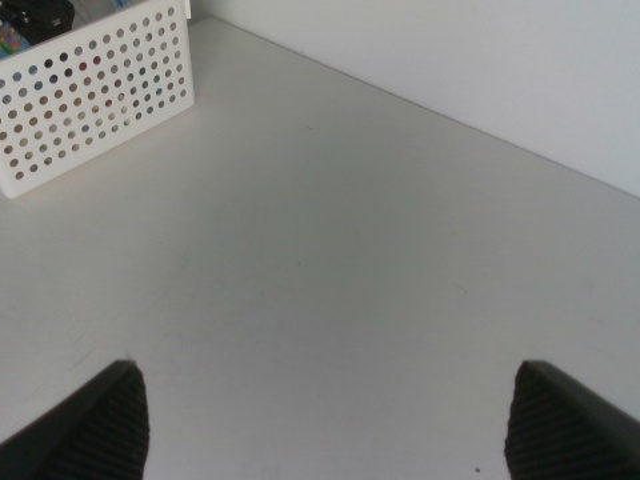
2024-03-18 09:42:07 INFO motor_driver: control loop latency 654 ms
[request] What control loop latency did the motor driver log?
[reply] The motor driver logged a control loop latency of 654 ms.
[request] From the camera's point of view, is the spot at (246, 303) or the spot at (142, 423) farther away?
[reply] The spot at (246, 303)
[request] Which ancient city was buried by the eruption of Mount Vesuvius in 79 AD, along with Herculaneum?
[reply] Pompeii
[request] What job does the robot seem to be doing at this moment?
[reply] No clear task; the gripper looks empty
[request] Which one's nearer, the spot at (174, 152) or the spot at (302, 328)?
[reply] The spot at (302, 328)
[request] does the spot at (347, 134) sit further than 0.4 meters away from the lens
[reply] Yes
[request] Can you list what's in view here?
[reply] A white perforated basket with items inside, a grey surface, a white wall, and two dark gripper fingers
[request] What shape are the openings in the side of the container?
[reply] The openings are round.
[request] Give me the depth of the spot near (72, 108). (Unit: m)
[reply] About 0.580 meters
